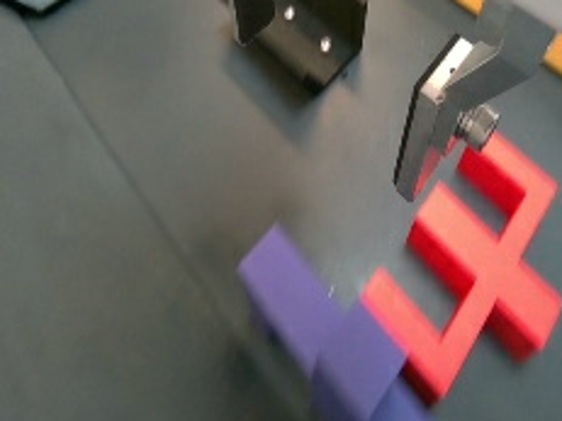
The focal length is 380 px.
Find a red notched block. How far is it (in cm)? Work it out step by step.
Pixel: (485, 268)
Edges: (407, 365), (556, 185)
Span in pixels = √((556 - 407)² + (365 - 185)²) = 234 px
Physical span ≈ 16.0 cm
Distance = focal length × physical span / span in pixels = 380 × 16.0 / 234 = 26.0 cm
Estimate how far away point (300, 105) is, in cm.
36.0
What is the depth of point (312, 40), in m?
0.39
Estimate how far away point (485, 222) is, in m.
0.31
